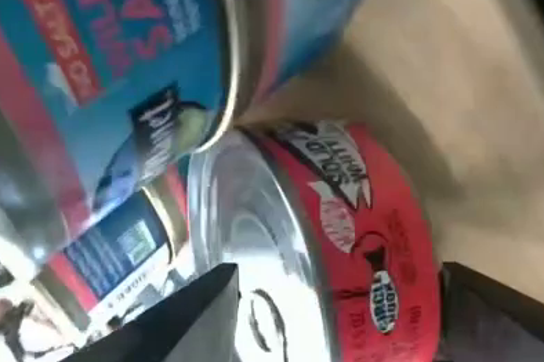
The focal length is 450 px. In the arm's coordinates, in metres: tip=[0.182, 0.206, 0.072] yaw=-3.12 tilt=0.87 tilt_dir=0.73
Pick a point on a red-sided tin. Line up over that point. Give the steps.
Red-sided tin: at (362, 265)
Spot straight below the gripper: (344, 285)
Error right in the image ≈ 0.004 m
Error up in the image ≈ 0.015 m
Image right, in the arm's axes = (cos(yaw), sin(yaw)) = (cos(-3.12), sin(-3.12)) = (-1.000, -0.022)
Image up, in the arm's axes = (-sin(yaw), cos(yaw)) = (0.022, -1.000)
Move = error right * image right + error up * image up = 0.004 * (-1.000, -0.022) + 0.015 * (0.022, -1.000) = (-0.004, -0.015) m
Target = tip + move = (0.182, 0.206) + (-0.004, -0.015) = (0.178, 0.191) m
Length of the move = sqrt((-0.004)^2 + (-0.015)^2) = 0.016 m
Lined up already (within 0.02 m)? 0.016 < 0.02, so yes
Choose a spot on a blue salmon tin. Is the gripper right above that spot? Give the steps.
Blue salmon tin: at (176, 37)
Spot straight below the gripper: (344, 285)
Error right in the image ≈ -0.024 m
Error up in the image ≈ 0.064 m
Image right, in the arm's axes = (cos(yaw), sin(yaw)) = (cos(-3.12), sin(-3.12)) = (-1.000, -0.022)
Image up, in the arm's axes = (-sin(yaw), cos(yaw)) = (0.022, -1.000)
Move = error right * image right + error up * image up = -0.024 * (-1.000, -0.022) + 0.064 * (0.022, -1.000) = (0.025, -0.063) m
Target = tip + move = (0.182, 0.206) + (0.025, -0.063) = (0.207, 0.143) m
Length of the move = sqrt(0.025^2 + (-0.063)^2) = 0.068 m
Lined up (within 0.02 m)? 0.068 >= 0.02, so no
